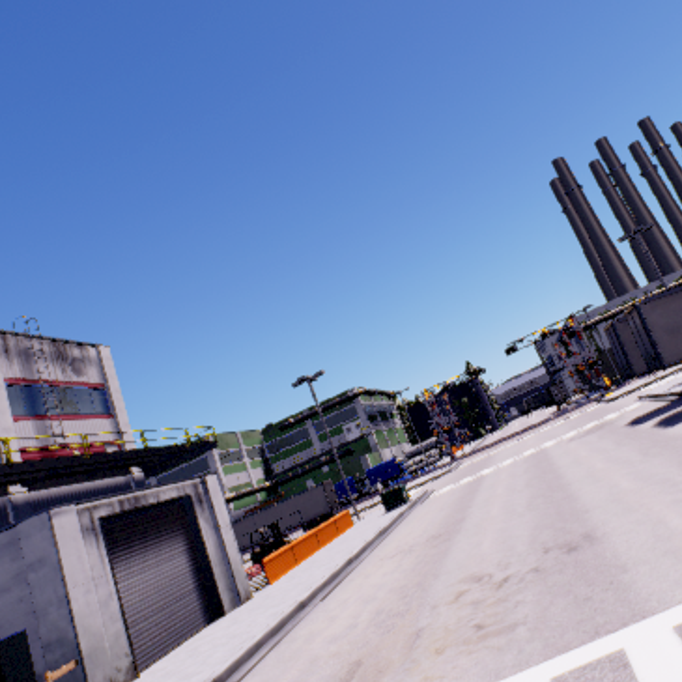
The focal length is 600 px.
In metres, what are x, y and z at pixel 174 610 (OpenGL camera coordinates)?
(-5.07, -8.45, -21.52)

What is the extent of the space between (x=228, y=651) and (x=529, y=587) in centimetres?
879

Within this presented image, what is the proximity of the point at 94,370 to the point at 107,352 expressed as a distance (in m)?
1.71

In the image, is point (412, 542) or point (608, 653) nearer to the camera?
point (608, 653)

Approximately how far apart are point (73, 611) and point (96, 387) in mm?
19964

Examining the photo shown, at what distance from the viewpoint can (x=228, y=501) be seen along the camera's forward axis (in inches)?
3099

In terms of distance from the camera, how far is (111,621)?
18.5m

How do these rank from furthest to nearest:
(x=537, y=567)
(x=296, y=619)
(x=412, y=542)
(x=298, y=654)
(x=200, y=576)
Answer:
(x=200, y=576) > (x=412, y=542) > (x=296, y=619) > (x=298, y=654) > (x=537, y=567)

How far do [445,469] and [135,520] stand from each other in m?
39.3

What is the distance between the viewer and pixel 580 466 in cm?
2097

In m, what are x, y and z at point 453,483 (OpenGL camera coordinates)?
(7.71, -9.22, -40.45)

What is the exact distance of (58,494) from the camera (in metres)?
30.3

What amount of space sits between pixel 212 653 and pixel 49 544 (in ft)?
16.5

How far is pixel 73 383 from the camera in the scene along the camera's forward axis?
33978 mm

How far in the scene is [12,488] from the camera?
27.8m

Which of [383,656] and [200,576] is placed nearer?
[383,656]

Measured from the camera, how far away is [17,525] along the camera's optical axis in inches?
701

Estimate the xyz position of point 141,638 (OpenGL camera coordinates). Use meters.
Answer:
(-5.55, -8.44, -19.71)

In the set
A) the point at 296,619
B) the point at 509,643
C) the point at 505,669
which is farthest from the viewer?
the point at 296,619

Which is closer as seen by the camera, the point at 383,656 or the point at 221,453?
the point at 383,656

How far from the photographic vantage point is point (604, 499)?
13.8 metres

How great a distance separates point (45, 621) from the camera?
56.6 ft

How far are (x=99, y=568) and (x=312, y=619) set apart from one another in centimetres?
641
